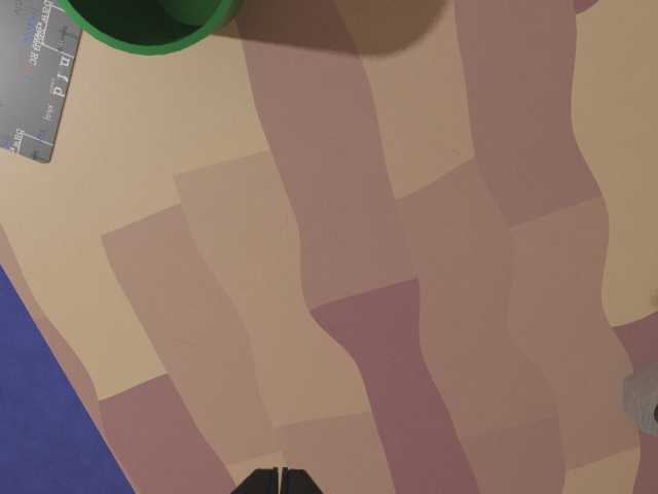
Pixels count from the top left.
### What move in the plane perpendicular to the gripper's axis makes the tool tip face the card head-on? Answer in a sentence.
The gripper is lined up with the card once it moves 13.0 cm left and 9.5 cm up.

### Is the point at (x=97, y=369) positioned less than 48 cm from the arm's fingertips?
Yes.

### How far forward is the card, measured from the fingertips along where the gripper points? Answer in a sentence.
Measured along the approach axis, the fingertips are short of the card by 16.2 cm.

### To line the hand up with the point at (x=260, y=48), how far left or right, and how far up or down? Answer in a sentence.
The end effector points straight at the point at (x=260, y=48) after shifting 2.0 cm left and 10.7 cm up.

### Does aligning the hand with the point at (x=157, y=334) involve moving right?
No.

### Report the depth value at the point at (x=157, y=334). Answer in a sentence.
The distance from the camera to the point at (x=157, y=334) comes out to 30.5 cm.

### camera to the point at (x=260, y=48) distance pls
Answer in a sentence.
The estimated depth of the point at (x=260, y=48) from the camera is 25.2 cm.

